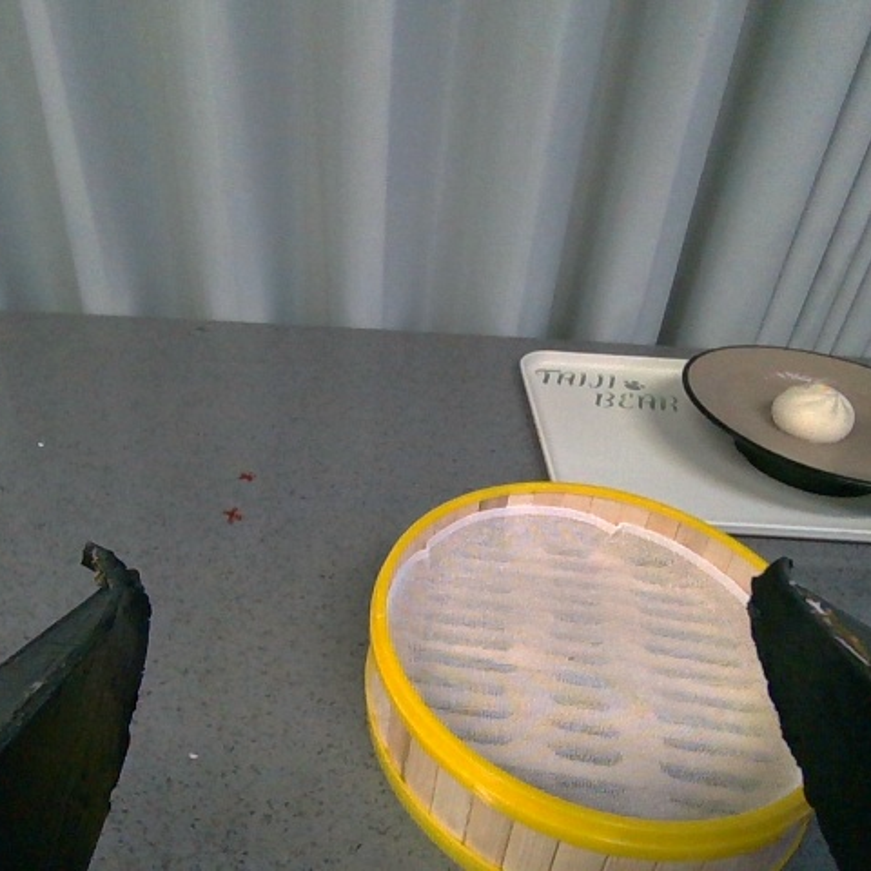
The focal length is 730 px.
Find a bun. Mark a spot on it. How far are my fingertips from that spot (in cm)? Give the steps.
Where the fingertips would meet: pixel (451, 577), depth ≈ 10.2 cm
Bun: pixel (810, 409), depth ≈ 57.2 cm
Ahead = object depth − fingertip depth = 57.2 − 10.2 = 47.0 cm
Right of the fingertips ≈ 33.3 cm
Down from the fingertips ≈ -4.8 cm
Straight-line distance = √(ahead² + right² + down²) = √(47.0² + 33.3² + (-4.8)²) = 57.8 cm
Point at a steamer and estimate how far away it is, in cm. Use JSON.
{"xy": [579, 670], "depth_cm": 36.9}
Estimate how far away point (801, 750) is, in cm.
8.9
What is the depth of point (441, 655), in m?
0.374
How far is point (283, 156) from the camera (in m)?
0.715
